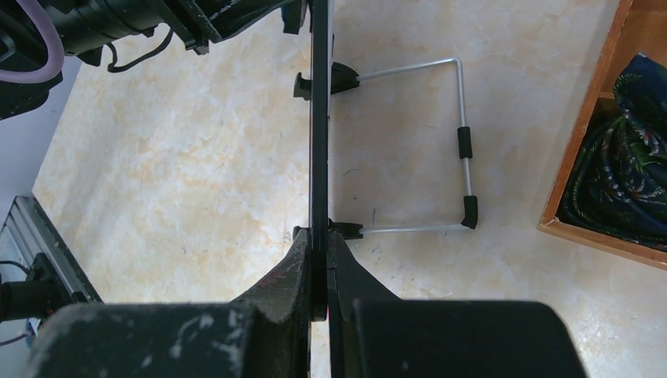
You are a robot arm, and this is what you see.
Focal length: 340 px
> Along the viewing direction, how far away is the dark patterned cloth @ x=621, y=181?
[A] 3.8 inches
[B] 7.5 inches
[B]
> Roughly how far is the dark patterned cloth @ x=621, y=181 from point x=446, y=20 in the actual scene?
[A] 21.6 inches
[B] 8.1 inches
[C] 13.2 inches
[B]
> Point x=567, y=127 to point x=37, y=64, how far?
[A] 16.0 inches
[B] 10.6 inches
[A]
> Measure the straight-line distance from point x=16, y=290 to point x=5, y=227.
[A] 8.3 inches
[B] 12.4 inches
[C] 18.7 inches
[B]
